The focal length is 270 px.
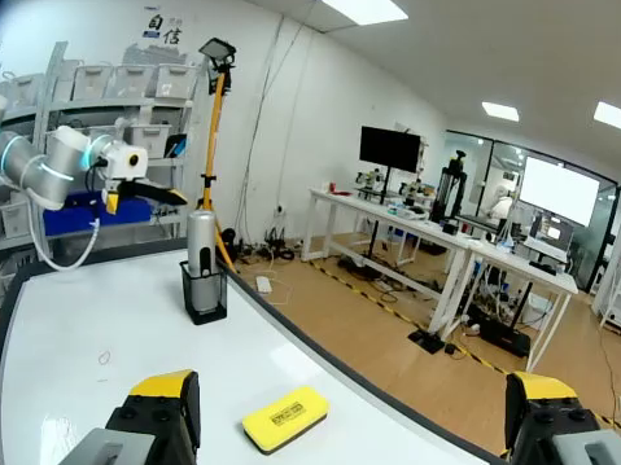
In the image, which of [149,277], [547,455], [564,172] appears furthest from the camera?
[564,172]

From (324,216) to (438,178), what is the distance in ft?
11.43

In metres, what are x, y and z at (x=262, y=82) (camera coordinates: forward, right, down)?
(2.456, -0.533, -1.523)

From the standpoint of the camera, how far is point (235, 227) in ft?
9.16

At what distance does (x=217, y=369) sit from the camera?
0.36 meters

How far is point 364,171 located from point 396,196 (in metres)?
1.13

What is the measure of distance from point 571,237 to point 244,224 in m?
2.99

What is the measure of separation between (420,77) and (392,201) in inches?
96.71

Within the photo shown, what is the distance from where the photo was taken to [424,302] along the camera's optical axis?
2256 millimetres

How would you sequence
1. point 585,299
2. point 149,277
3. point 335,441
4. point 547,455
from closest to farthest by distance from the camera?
1. point 547,455
2. point 335,441
3. point 149,277
4. point 585,299

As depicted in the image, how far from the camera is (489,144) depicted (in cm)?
454.3

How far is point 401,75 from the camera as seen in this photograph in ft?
11.74

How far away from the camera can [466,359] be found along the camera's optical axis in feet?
4.86

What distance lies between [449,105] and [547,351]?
443.7 centimetres

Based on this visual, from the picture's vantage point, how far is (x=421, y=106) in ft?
14.45

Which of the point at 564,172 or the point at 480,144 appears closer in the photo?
the point at 564,172

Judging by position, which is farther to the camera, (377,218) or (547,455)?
(377,218)

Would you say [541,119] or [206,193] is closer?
[206,193]

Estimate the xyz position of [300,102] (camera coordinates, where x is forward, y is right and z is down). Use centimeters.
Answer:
(282.8, -15.7, -145.1)

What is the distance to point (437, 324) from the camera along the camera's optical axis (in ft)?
5.69

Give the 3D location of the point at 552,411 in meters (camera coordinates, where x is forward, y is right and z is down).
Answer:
(0.041, 0.067, 0.050)

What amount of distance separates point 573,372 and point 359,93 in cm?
398.5

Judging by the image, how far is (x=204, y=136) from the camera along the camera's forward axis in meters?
2.25
